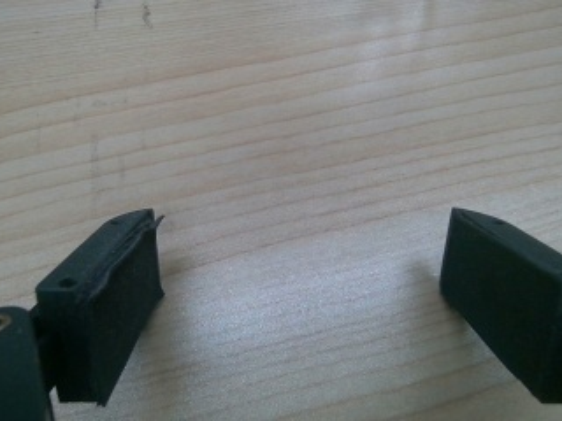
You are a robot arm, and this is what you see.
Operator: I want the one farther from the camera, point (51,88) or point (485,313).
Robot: point (51,88)
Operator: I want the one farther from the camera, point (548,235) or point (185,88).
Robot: point (185,88)
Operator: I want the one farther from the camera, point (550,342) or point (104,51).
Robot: point (104,51)
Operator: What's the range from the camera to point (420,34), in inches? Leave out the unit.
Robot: 6.3
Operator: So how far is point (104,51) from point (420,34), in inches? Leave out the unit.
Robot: 5.1
